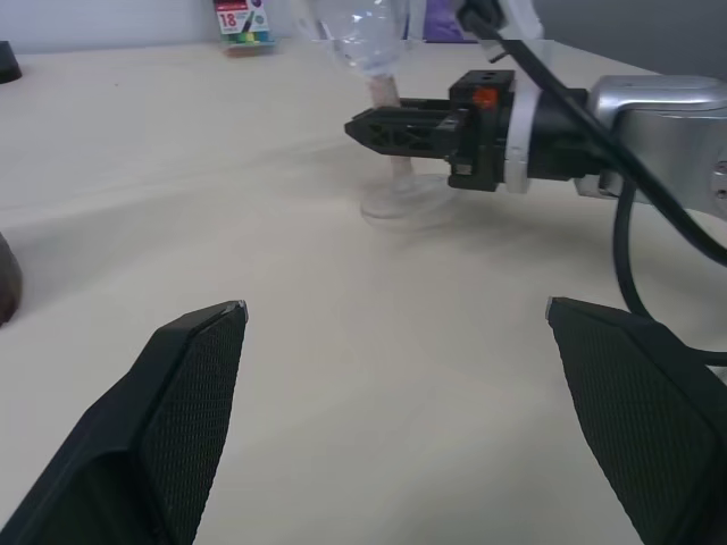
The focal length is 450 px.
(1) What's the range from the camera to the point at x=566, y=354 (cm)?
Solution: Its depth is about 9.7 cm.
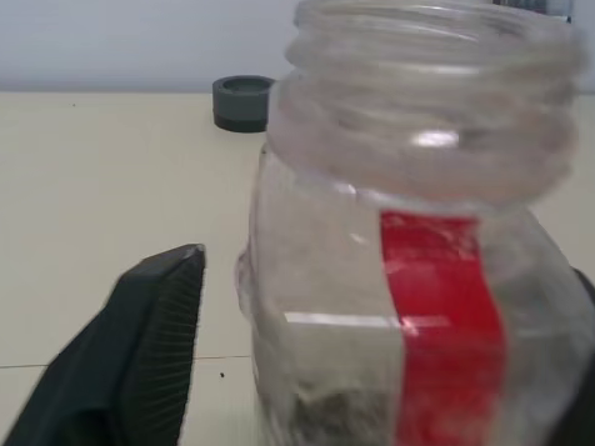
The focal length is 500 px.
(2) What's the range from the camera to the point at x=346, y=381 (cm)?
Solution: Its depth is about 6.8 cm.
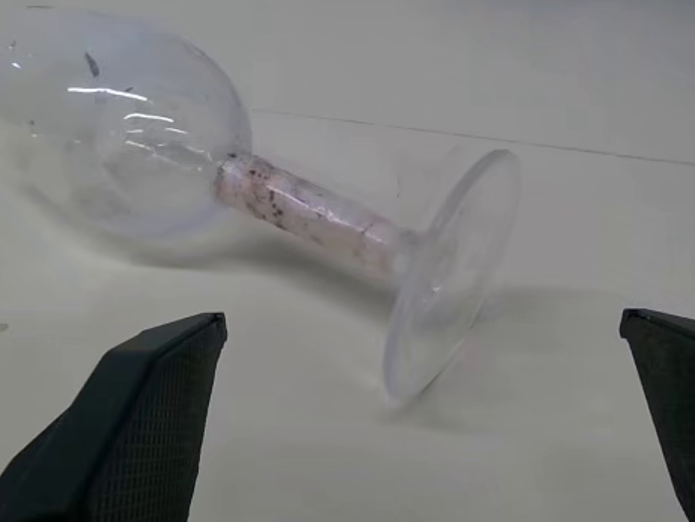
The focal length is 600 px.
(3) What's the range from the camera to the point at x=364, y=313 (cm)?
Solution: Its depth is about 19.3 cm.
